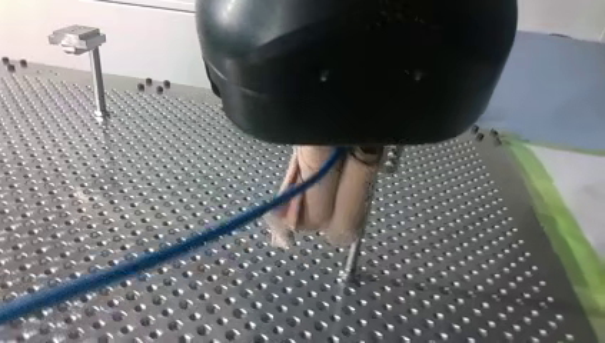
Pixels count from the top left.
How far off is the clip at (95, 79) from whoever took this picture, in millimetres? Its depth is about 564 millimetres.
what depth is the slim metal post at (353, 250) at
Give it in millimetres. I'd estimate 350 millimetres.
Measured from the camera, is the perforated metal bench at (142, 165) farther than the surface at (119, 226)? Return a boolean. true
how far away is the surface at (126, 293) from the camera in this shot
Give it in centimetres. 32 centimetres, roughly.
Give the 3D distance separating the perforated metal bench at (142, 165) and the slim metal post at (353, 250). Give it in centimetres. Around 27 centimetres, point to point.
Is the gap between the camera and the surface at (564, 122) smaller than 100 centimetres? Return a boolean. true
